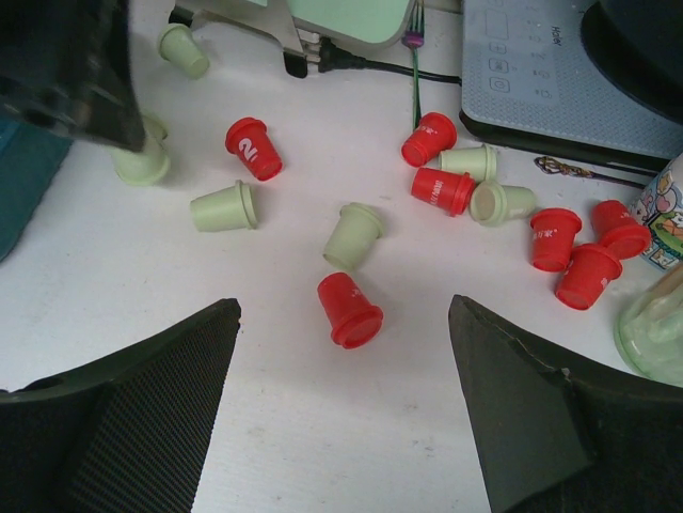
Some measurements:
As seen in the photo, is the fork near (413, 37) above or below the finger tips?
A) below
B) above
B
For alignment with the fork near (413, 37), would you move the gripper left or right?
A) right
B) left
A
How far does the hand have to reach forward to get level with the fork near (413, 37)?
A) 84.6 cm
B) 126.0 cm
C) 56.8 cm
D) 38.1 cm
D
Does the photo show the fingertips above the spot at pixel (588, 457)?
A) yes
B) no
A
